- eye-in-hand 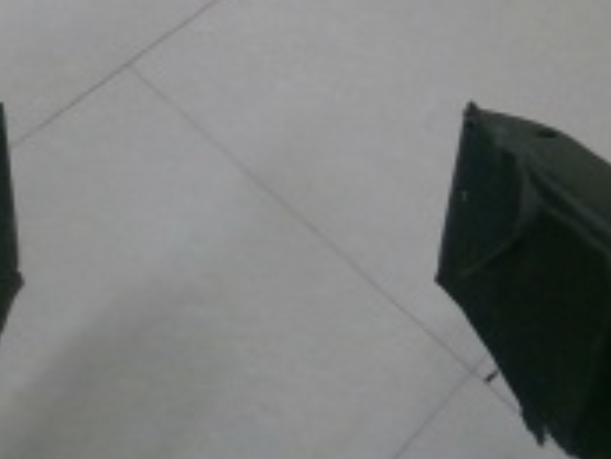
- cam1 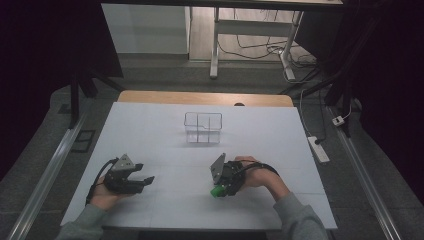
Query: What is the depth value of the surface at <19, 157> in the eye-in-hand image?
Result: Roughly 0.148m
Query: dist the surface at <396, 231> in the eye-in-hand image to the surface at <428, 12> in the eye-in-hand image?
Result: Roughly 0.058m
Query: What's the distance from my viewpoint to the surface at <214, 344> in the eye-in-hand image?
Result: Roughly 0.138m
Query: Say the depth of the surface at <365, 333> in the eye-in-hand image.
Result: Roughly 0.145m
